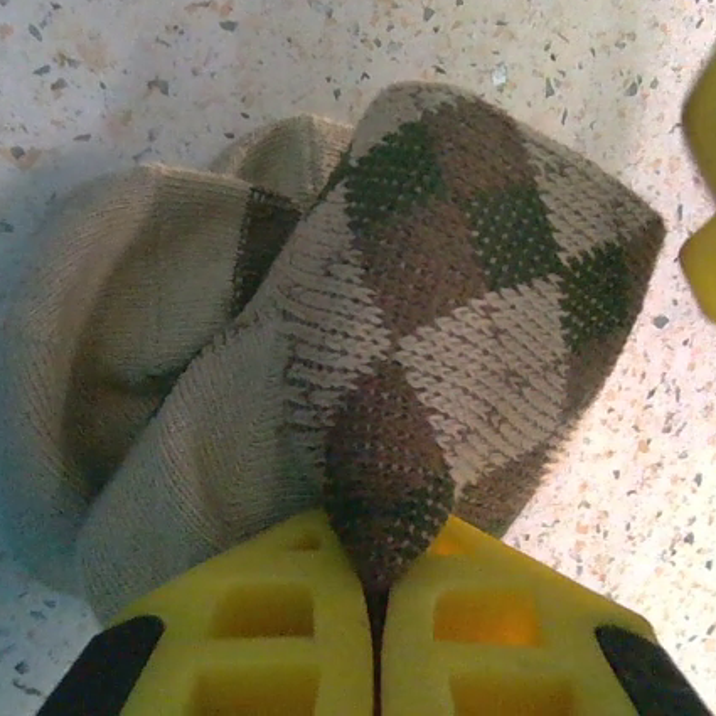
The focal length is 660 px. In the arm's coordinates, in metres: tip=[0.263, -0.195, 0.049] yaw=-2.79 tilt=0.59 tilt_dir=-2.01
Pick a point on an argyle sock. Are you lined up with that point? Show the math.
Argyle sock: at (452, 295)
Where the gripper would land: (290, 471)
Offset right in the image ≈ 0.002 m
Offset up in the image ≈ 0.037 m
Image right, in the arm's axes = (cos(yaw), sin(yaw)) = (cos(-2.79), sin(-2.79)) = (-0.939, -0.344)
Image up, in the arm's axes = (-sin(yaw), cos(yaw)) = (0.344, -0.939)
Move = offset right * image right + offset up * image up = 0.002 * (-0.939, -0.344) + 0.037 * (0.344, -0.939) = (0.011, -0.035) m
New position = tip + move = (0.263, -0.195) + (0.011, -0.035) = (0.274, -0.230) m
Distance to move = sqrt(0.011^2 + (-0.035)^2) = 0.037 m
Lined up (within 0.02 m)? 0.037 >= 0.02, so no
